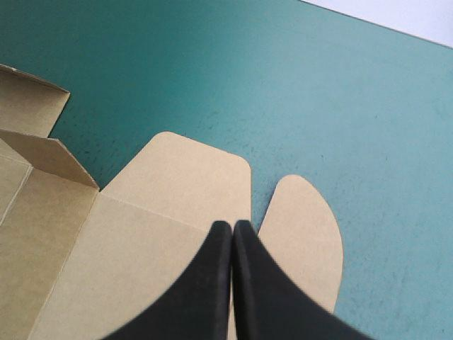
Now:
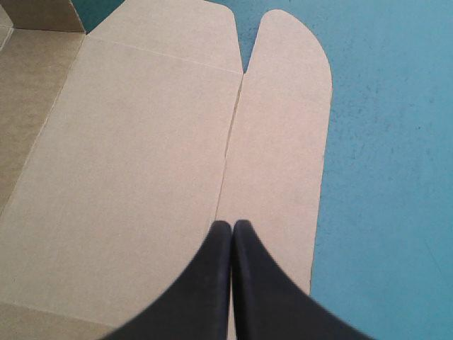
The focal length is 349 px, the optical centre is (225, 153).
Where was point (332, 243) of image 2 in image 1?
out of view
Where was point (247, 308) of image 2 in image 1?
on the gripper
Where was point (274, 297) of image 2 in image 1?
on the gripper
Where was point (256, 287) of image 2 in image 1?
on the gripper
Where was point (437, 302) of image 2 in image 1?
out of view
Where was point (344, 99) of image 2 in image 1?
[353, 292]
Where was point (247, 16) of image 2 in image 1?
[263, 177]
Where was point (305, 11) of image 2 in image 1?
[324, 176]
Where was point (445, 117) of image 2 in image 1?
out of view
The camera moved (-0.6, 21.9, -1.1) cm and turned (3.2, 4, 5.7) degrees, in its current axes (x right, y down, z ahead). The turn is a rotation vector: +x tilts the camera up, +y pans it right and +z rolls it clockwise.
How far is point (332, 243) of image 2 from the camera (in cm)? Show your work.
Same point in image 1: out of view, so can't triangulate
Depth ≈ 33.1 cm
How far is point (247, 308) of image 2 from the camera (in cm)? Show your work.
Same point in image 1: it moves with the camera, so can't triangulate
Depth ≈ 7.2 cm
